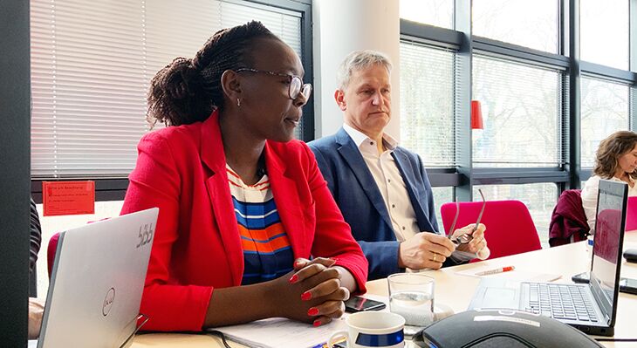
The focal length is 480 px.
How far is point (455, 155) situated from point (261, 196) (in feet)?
9.40

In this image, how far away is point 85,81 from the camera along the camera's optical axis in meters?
2.38

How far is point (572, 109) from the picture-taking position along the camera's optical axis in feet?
16.0

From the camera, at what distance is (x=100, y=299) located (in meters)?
0.68

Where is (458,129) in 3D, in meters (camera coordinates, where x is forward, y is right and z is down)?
(3.99, 1.16, -0.37)

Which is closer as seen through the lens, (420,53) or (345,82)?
(345,82)

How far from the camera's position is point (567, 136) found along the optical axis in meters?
4.91

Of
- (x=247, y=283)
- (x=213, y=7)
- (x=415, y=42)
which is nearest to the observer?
(x=247, y=283)

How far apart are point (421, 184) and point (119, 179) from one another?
154cm

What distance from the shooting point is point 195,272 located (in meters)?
1.22

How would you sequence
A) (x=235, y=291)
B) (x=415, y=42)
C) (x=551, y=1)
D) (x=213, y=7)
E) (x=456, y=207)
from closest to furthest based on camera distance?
1. (x=235, y=291)
2. (x=456, y=207)
3. (x=213, y=7)
4. (x=415, y=42)
5. (x=551, y=1)

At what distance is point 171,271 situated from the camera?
48.9 inches

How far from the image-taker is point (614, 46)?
5469 millimetres

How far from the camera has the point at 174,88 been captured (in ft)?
4.76

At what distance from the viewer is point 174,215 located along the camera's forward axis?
46.8 inches

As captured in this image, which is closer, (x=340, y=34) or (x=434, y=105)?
(x=340, y=34)

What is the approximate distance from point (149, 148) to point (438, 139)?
3.02 m

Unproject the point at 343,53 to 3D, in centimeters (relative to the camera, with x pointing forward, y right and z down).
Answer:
(279, 14, -70)

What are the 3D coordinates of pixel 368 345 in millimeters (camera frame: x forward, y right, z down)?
(762, 80, 273)

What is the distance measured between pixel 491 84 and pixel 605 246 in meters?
3.33

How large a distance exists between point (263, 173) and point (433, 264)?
2.13 feet

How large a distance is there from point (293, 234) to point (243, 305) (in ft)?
1.23
